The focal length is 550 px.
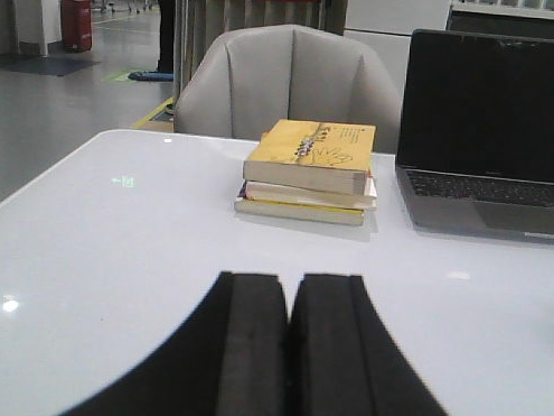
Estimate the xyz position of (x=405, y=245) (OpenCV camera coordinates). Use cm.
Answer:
(14.3, 4.1, 60.9)

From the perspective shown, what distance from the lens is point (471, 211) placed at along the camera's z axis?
0.687 meters

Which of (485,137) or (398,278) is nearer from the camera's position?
(398,278)

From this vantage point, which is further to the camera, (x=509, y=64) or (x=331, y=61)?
(x=331, y=61)

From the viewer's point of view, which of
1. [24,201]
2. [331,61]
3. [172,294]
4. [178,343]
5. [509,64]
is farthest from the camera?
[331,61]

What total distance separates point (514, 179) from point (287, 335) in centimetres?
80.3

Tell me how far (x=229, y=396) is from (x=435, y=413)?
2.8 cm

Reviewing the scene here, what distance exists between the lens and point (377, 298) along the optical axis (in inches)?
19.83

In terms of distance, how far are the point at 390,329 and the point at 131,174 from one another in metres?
0.434

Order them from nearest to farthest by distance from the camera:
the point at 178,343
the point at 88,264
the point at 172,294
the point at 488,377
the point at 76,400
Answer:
the point at 178,343 < the point at 76,400 < the point at 488,377 < the point at 172,294 < the point at 88,264

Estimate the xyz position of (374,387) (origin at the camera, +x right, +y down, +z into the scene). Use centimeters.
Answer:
(1.4, 2.6, 8.0)

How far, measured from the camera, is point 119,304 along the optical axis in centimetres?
46.6

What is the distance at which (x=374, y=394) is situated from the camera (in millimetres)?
78

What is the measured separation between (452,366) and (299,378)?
0.376m

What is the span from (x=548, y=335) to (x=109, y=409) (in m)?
0.477

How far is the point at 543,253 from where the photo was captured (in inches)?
24.10

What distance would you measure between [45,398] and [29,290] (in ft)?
0.452

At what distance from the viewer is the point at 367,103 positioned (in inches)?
44.77

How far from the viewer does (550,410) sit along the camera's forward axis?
385mm

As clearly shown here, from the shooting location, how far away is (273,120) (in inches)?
46.86

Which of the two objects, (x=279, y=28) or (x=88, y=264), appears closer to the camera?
(x=88, y=264)

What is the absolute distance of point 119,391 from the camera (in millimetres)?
74

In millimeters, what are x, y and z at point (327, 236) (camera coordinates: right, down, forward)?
(57, 31, 616)
